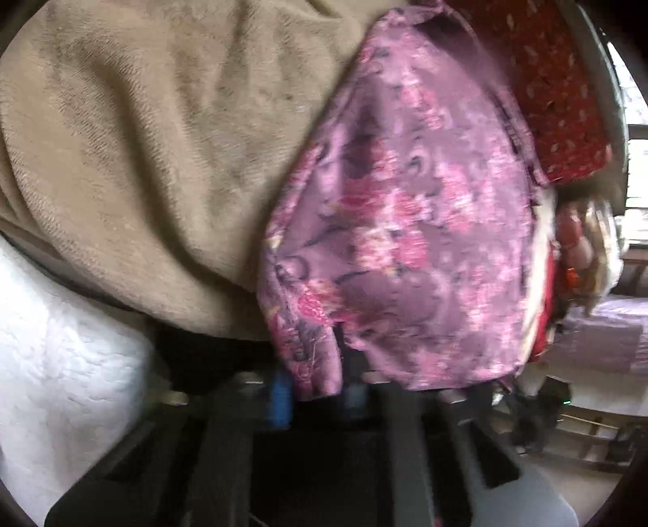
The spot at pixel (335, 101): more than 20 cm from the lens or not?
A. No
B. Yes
A.
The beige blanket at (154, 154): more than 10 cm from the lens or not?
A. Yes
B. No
B.
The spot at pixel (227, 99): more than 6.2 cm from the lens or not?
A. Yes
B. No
A.
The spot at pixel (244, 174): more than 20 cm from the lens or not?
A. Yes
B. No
B.
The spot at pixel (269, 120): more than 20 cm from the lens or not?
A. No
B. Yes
A.
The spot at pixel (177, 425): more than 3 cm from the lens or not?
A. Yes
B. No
A.
